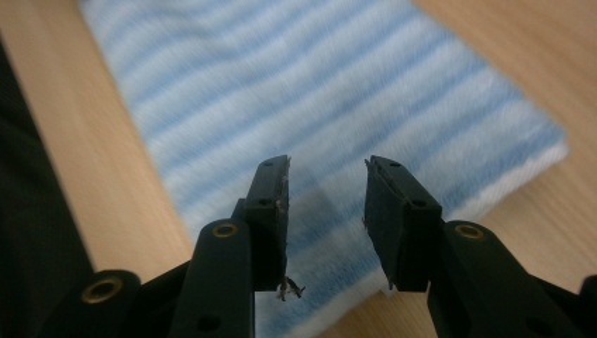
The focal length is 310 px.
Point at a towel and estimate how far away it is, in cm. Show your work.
Pixel: (324, 92)
Edge pixels: (166, 189), (427, 17)
Span in the image = sqrt((427 - 166)^2 + (189 - 17)^2) = 313 px
Real span ≈ 16.9 cm
Distance from the camera = focal length * real span / span in the image = 310 * 16.9 / 313 = 16.7 cm
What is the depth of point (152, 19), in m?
0.184
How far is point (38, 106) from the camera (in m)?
0.179
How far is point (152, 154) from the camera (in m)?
0.158
